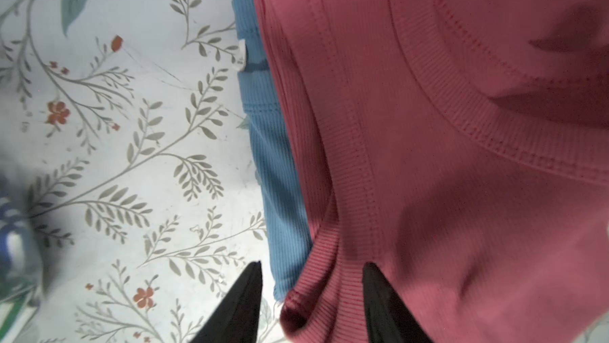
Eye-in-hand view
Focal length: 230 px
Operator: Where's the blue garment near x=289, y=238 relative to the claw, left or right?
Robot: Left
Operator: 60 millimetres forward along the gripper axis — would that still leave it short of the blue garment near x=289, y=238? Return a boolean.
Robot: False
